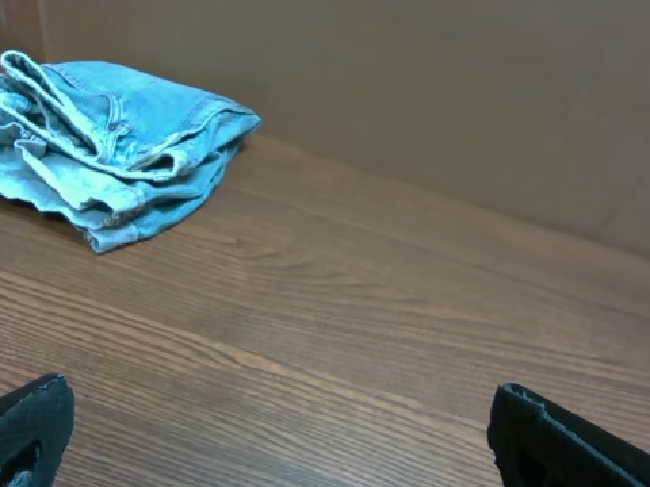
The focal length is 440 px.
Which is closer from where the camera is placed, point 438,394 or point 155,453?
point 155,453

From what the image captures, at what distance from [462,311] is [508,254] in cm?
16.0

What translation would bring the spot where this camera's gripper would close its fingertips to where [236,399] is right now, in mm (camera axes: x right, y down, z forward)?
(-45, 63, 173)

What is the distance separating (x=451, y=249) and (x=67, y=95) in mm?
433

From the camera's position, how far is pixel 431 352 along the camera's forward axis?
1.183 ft

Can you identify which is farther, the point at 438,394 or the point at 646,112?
the point at 646,112

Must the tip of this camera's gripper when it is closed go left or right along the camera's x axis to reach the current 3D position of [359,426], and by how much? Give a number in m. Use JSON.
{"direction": "right", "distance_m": 0.031}

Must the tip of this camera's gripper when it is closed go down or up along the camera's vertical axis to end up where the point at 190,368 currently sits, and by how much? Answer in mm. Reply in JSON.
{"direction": "down", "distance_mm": 46}

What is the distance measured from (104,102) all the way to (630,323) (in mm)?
597

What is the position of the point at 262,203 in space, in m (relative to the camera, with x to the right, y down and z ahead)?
(-0.067, -0.042, 0.462)

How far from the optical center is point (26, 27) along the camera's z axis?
1.806ft

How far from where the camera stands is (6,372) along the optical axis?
23.2 cm

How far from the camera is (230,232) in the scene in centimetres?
40.5

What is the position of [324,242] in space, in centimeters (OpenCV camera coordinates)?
(-0.2, -0.1, 44.0)

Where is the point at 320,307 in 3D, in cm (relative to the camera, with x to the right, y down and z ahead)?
(-0.5, 5.2, 36.0)

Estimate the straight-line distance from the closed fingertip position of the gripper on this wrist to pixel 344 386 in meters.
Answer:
0.22

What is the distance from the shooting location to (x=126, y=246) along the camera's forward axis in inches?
13.56

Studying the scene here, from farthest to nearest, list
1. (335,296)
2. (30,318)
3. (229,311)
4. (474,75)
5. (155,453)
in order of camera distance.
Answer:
(474,75), (335,296), (229,311), (30,318), (155,453)

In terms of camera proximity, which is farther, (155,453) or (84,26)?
(84,26)

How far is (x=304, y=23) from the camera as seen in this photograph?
20.29 inches

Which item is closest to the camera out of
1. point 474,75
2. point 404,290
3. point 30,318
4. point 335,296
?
point 30,318

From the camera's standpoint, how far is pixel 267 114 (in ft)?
1.93

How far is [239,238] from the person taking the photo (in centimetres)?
40.1

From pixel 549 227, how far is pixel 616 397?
11.84 inches

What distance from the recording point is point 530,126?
56.5cm

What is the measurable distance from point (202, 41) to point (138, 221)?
0.30 m

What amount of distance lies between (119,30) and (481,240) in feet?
1.72
